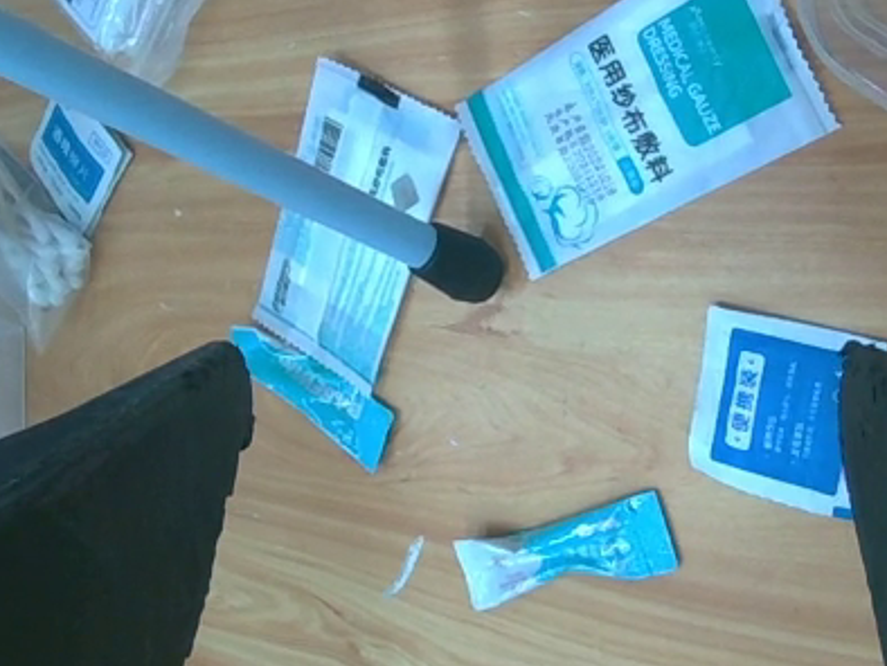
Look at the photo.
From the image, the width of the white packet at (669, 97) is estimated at 0.057m.
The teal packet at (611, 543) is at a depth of 0.291m.
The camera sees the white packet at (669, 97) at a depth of 0.264m.
